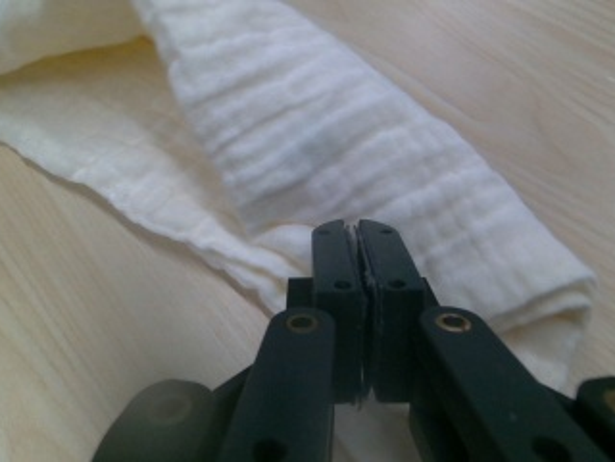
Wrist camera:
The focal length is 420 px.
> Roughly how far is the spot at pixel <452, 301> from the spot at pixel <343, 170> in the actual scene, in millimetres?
~45 mm.
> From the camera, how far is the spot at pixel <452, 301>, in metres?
~0.093 m.
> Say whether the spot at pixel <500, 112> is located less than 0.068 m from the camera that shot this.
No.
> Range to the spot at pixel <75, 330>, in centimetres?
~11.6 cm.
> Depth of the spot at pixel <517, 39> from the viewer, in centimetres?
~15.7 cm.
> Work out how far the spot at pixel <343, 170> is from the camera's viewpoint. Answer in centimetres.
~11.6 cm.
